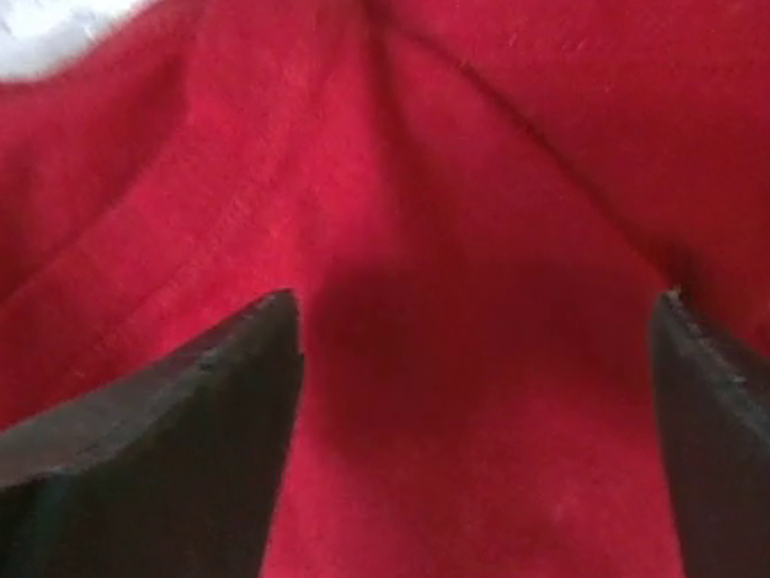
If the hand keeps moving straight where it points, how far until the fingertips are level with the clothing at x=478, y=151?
Estimated 0.031 metres.
